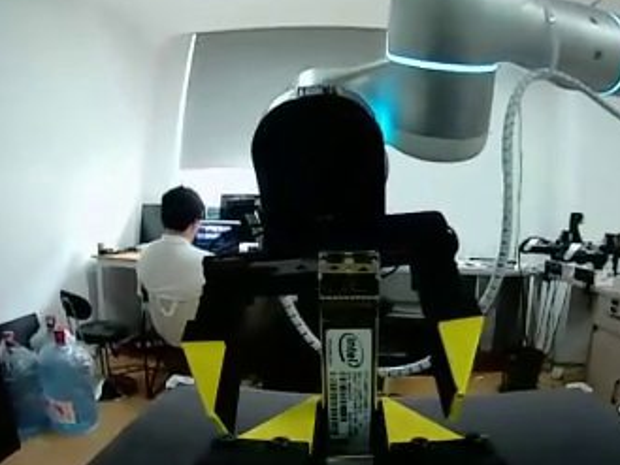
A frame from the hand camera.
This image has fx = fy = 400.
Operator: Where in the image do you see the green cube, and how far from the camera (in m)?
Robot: I can't tell, because I don't see any green cube.
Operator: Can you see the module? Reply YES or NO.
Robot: YES
